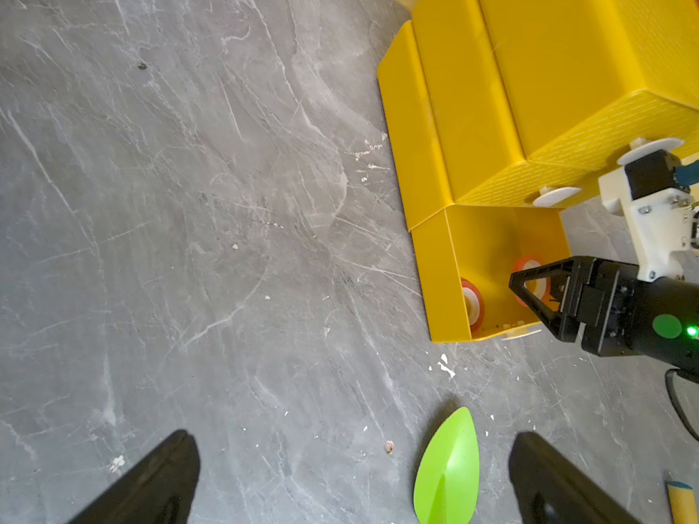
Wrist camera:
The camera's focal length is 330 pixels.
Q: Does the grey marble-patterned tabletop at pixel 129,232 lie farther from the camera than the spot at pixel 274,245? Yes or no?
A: no
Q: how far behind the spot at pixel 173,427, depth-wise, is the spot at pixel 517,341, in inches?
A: 6.8 inches
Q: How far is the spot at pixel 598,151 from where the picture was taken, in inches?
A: 9.9 inches
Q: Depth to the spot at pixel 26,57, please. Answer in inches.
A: 10.2 inches
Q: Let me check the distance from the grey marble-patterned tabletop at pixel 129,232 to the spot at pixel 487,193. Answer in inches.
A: 11.8 inches
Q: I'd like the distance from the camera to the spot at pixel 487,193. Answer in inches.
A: 11.7 inches
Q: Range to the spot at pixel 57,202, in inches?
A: 9.6 inches
